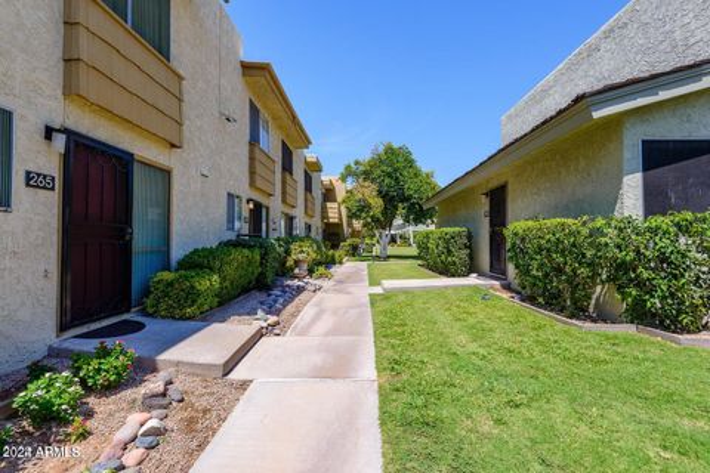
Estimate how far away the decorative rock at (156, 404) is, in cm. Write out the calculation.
Edges: (142, 404), (171, 402)
True size ≈ 27.2 cm
Apparent size = √((171 - 142)² + (404 - 402)²) = 29 px
Focal length ≈ 340 px
Depth = focal length × true size / apparent size = 340 × 27.2 / 29 = 318.9 cm
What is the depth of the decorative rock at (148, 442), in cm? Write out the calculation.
Edges: (134, 443), (159, 441)
True size ≈ 19.2 cm
Apparent size = √((159 - 134)² + (443 - 441)²) = 25 px
Depth = focal length × true size / apparent size = 340 × 19.2 / 25 = 261.1 cm
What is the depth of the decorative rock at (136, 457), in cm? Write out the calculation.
Edges: (122, 464), (147, 450)
True size ≈ 20.3 cm
Apparent size = √((147 - 122)² + (464 - 450)²) = 29 px
Depth = focal length × true size / apparent size = 340 × 20.3 / 29 = 238.0 cm
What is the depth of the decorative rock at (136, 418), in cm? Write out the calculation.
Edges: (125, 422), (150, 414)
True size ≈ 22.5 cm
Apparent size = √((150 - 125)² + (422 - 414)²) = 26 px
Depth = focal length × true size / apparent size = 340 × 22.5 / 26 = 294.2 cm
